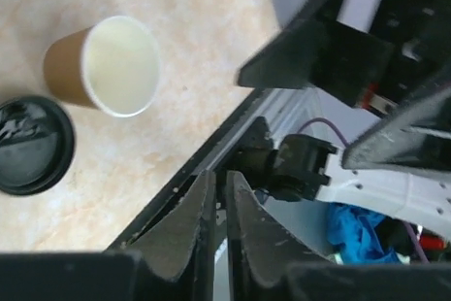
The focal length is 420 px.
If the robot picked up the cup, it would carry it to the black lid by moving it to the left in the frame.
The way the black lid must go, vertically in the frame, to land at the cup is up.
